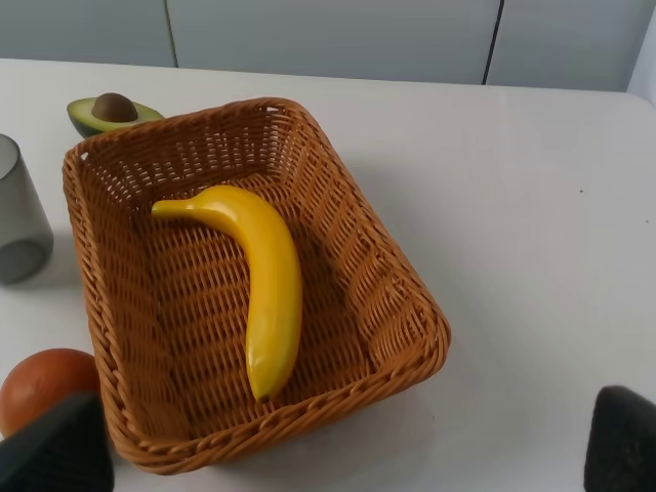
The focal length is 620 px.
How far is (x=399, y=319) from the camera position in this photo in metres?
0.405

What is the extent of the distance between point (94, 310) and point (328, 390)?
0.517 feet

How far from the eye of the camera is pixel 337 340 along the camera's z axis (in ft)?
1.426

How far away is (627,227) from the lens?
1.784 feet

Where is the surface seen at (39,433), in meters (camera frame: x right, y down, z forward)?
(-0.045, 0.029, 0.099)

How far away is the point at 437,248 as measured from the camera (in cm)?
52.1

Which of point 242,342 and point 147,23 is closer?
point 242,342

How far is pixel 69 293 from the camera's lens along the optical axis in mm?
474

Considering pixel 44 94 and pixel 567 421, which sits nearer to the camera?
pixel 567 421

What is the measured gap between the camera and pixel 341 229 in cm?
46.6

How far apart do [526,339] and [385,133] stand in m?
0.267

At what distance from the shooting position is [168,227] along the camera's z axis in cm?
50.8

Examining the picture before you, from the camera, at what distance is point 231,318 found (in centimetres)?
44.6

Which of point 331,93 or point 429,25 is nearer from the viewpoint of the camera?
point 331,93

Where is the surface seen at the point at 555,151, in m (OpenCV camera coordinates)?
(0.227, -0.098, 0.616)

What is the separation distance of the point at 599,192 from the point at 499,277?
0.507 feet

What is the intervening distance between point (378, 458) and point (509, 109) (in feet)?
1.396

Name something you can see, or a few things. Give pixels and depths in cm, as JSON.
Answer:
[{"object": "banana", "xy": [261, 278], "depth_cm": 42.2}, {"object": "basket", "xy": [394, 298], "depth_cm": 41.0}]
